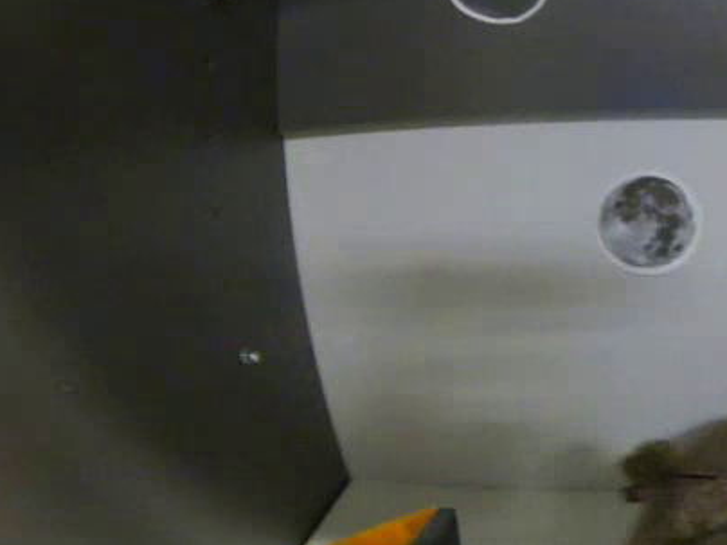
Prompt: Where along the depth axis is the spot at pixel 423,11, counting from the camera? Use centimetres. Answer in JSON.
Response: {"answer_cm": 22.2}

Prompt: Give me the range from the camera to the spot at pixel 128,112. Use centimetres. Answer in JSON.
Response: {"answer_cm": 18.1}

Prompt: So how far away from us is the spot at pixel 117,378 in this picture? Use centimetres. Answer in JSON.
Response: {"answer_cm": 18.0}

